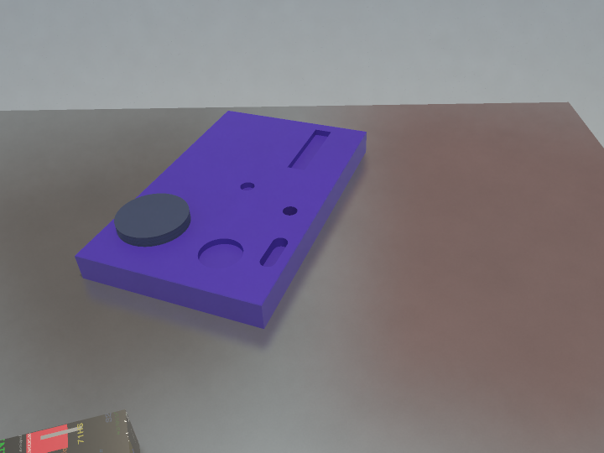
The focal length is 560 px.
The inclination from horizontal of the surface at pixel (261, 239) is 0 degrees.
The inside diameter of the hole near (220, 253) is 1 inch.
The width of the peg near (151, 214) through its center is 2 inches.
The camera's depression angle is 38 degrees.
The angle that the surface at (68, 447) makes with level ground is 19 degrees.
